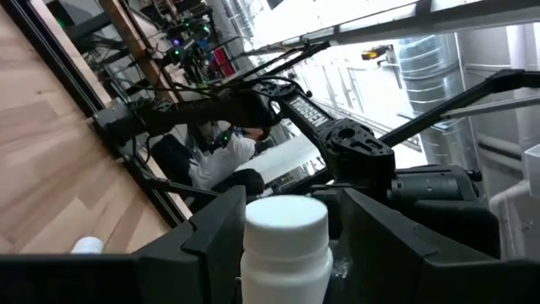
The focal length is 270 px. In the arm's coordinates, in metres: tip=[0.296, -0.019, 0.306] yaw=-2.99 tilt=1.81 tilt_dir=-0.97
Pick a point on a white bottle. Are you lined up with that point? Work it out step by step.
White bottle: at (283, 245)
Where the gripper would land, going straight down: (291, 205)
Gap right in the picture ≈ 0.011 m (measured parallel to the ground, though from here the point appears left of the landing spot)
Gap up in the picture ≈ -0.007 m
Picture right, in the arm's axes = (cos(yaw), sin(yaw)) = (cos(-2.99), sin(-2.99)) = (-0.989, -0.151)
Picture up, in the arm's axes = (-sin(yaw), cos(yaw)) = (0.151, -0.989)
Move = gap right × picture right + gap up × picture up = 0.011 × (-0.989, -0.151) + (-0.007) × (0.151, -0.989) = (-0.012, 0.005) m
Goal = tip + move = (0.296, -0.019) + (-0.012, 0.005) = (0.284, -0.014) m
Distance to move = √((-0.012)² + 0.005²) = 0.013 m
Lined up (within 0.02 m)? 0.013 < 0.02, so yes
